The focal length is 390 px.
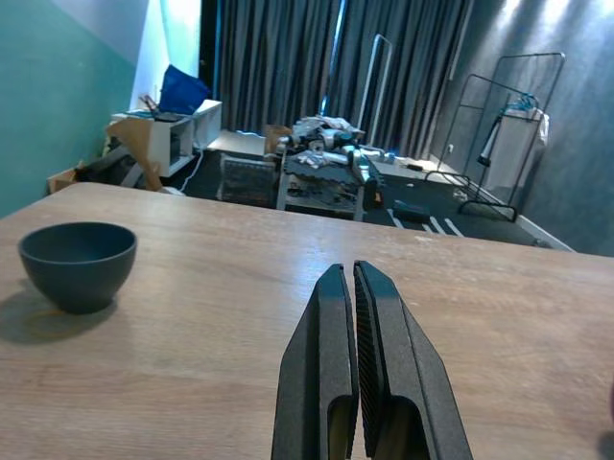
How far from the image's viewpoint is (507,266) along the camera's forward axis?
0.63 m

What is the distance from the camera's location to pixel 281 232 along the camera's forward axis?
2.001 feet

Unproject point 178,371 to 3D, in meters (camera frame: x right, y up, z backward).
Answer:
(-0.105, -0.119, -0.314)

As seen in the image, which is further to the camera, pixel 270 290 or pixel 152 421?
pixel 270 290

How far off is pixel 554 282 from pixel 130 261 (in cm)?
60.7

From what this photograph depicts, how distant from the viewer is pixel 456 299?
0.50m

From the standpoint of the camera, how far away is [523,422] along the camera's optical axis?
1.058 ft

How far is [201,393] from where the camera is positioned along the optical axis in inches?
11.70

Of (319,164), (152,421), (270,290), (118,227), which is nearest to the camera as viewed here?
(152,421)

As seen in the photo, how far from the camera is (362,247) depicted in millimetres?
605

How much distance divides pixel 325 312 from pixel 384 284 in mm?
17

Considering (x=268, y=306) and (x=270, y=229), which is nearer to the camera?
(x=268, y=306)

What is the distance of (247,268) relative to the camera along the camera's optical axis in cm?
48.6

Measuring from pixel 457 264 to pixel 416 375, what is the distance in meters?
0.57

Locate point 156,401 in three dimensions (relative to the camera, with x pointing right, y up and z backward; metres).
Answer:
(-0.112, -0.129, -0.283)

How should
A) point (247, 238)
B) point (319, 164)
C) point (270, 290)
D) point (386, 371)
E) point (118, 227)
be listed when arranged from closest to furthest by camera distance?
point (386, 371), point (118, 227), point (270, 290), point (247, 238), point (319, 164)

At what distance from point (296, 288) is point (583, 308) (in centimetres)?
40.7

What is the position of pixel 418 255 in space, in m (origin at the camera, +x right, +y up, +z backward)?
(0.176, -0.046, -0.614)

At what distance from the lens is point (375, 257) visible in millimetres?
578

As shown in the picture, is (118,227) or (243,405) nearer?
(243,405)

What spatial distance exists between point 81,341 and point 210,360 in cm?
11.1

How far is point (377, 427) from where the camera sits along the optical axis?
0.07 meters
